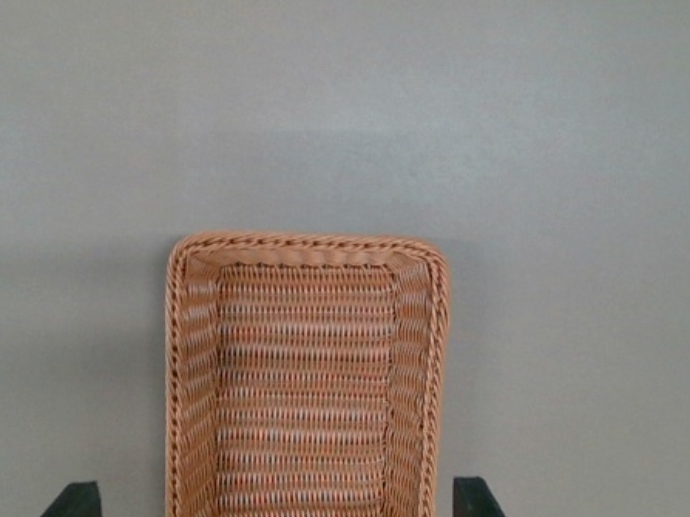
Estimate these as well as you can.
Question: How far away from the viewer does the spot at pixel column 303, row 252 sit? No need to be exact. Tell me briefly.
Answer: Close to 55 cm.

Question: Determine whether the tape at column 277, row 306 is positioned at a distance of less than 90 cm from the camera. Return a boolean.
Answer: I can't find the tape in this picture.

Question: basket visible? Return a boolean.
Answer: True

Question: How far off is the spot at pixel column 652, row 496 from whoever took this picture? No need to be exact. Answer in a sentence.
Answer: It's 61 cm away.

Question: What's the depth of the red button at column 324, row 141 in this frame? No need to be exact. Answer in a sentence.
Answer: I don't see a red button.

